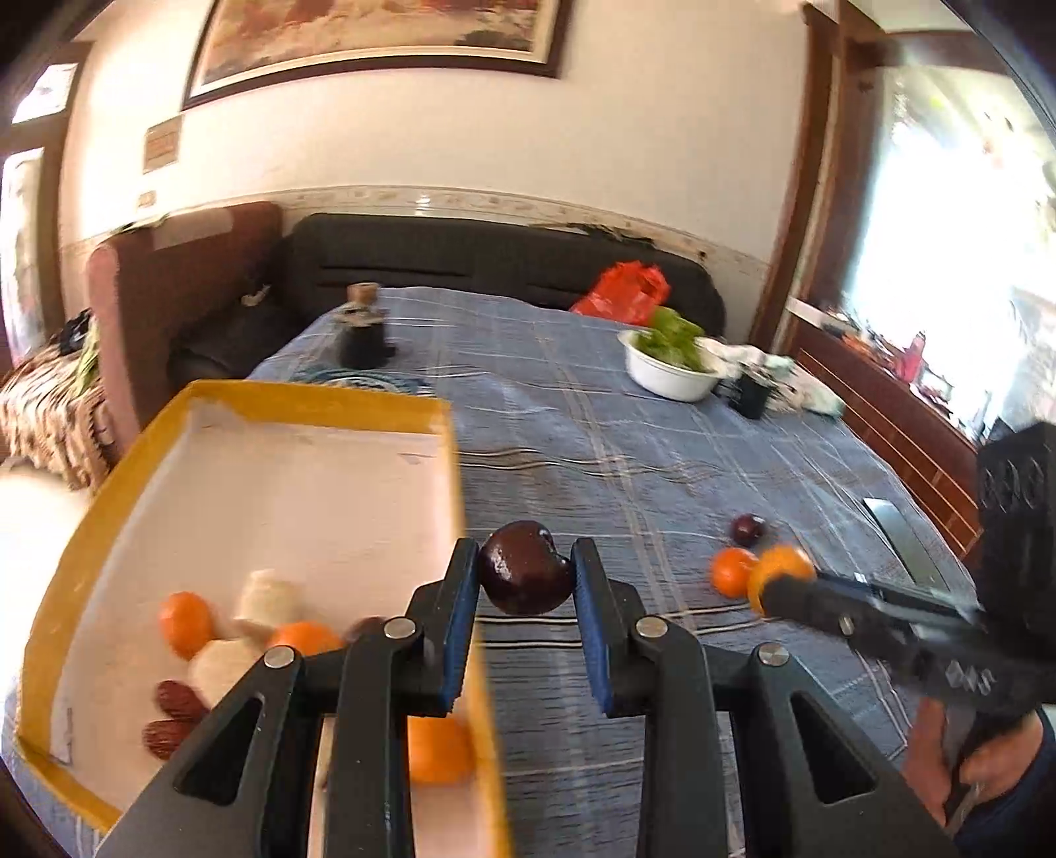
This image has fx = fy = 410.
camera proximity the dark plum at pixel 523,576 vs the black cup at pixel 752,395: The dark plum
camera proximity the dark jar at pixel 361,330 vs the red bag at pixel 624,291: The dark jar
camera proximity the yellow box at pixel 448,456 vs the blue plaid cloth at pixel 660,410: The yellow box
